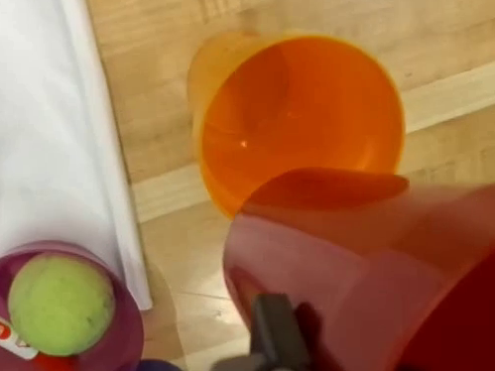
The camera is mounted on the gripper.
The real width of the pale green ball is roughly 6.2cm.
